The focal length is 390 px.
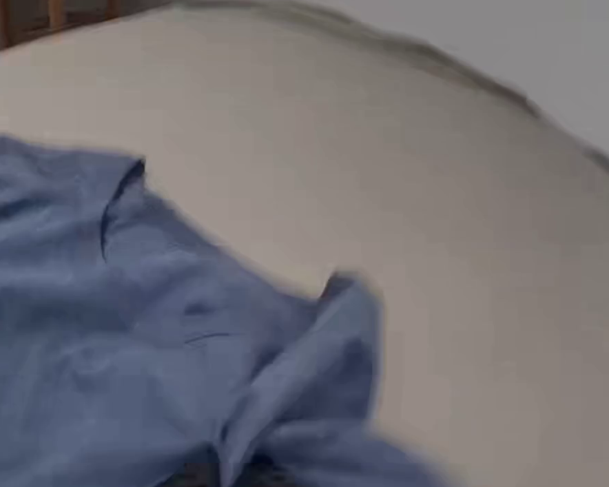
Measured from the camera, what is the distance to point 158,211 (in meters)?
0.254

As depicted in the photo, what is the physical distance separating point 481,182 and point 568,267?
6.24 inches

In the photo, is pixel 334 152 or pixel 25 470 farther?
pixel 334 152

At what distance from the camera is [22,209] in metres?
0.222

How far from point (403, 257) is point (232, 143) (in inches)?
7.41

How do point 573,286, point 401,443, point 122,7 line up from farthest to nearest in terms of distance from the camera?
point 122,7, point 573,286, point 401,443

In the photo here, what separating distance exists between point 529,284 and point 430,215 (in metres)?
0.125

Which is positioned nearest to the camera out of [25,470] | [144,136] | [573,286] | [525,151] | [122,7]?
[25,470]

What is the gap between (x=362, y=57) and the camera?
0.803 m

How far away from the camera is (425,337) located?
0.261 meters

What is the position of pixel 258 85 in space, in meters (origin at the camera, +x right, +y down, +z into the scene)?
(-0.055, -0.214, 0.502)

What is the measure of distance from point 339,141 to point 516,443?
0.343 metres

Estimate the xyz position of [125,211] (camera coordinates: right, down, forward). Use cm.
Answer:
(-11.7, -2.3, 23.9)

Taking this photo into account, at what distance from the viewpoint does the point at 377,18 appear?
3.359 feet

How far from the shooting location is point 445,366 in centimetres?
24.8

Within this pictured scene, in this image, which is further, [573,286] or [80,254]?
[573,286]

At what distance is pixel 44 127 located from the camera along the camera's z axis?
12.00 inches

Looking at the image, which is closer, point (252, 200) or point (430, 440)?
point (430, 440)

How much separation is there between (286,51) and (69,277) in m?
0.625

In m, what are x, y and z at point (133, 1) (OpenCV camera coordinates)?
(-0.603, -0.961, 1.236)

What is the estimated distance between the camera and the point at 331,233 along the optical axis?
30.8 cm

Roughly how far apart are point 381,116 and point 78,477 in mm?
549

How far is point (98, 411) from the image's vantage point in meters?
0.139
